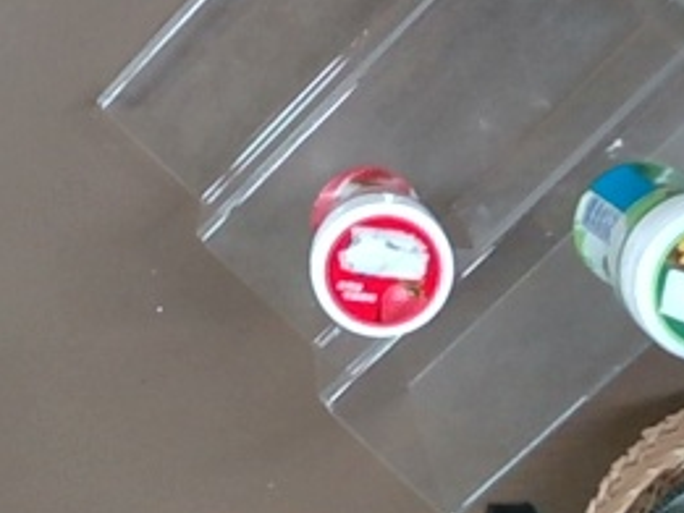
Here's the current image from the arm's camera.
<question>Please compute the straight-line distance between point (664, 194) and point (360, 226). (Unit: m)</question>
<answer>0.109 metres</answer>
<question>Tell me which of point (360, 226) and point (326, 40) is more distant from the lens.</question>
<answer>Point (326, 40)</answer>
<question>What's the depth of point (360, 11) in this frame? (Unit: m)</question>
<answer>0.534 metres</answer>
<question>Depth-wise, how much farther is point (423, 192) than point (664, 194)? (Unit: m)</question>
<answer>0.206 metres</answer>
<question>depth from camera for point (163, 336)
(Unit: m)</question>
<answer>0.577 metres</answer>
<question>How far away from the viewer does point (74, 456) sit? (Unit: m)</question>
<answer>0.595 metres</answer>
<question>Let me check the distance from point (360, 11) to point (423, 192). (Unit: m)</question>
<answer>0.105 metres</answer>
